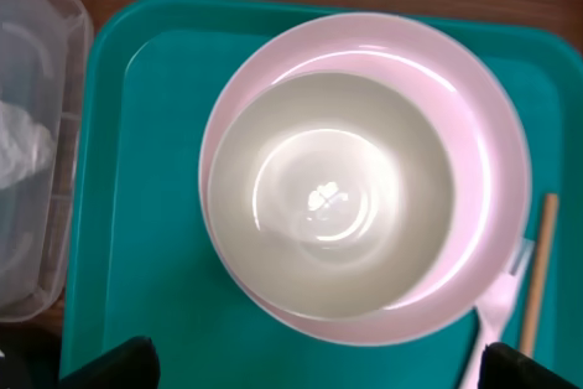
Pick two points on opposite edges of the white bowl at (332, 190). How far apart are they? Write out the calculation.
Actual size ≈ 12.9 cm
Opposite edges: (221, 141), (440, 251)
Apparent size = sqrt((440 - 221)^2 + (251 - 141)^2) = 245 px
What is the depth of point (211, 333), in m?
0.235
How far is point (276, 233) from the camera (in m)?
0.234
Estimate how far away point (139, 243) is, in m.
0.234
